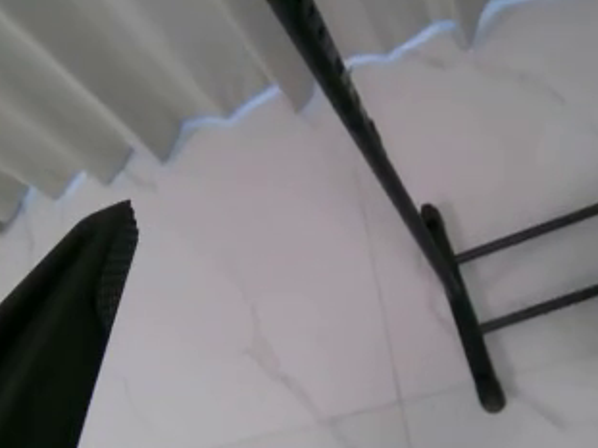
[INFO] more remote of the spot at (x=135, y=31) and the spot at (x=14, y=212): The spot at (x=14, y=212).
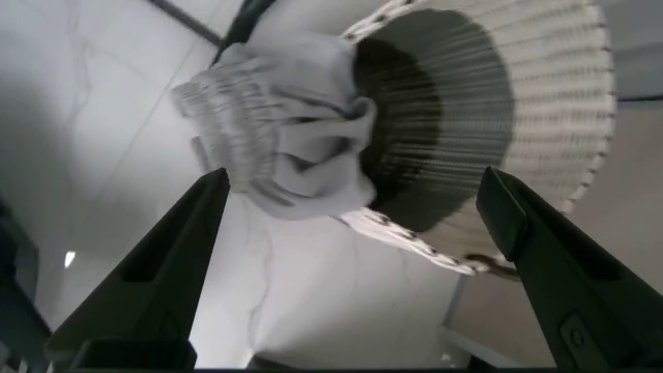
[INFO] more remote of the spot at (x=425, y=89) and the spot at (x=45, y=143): The spot at (x=425, y=89).
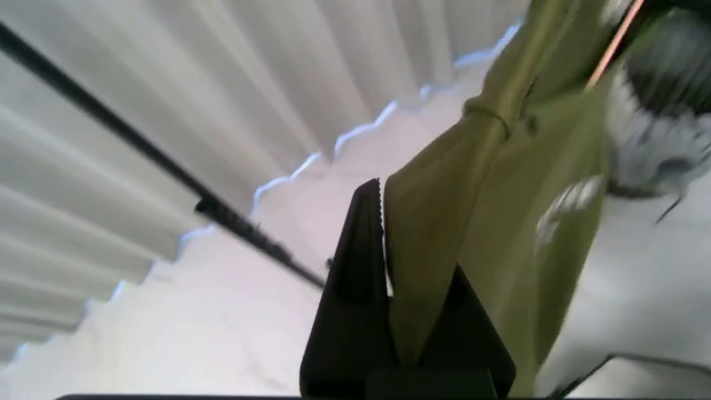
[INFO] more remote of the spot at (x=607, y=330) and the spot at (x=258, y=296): The spot at (x=258, y=296).
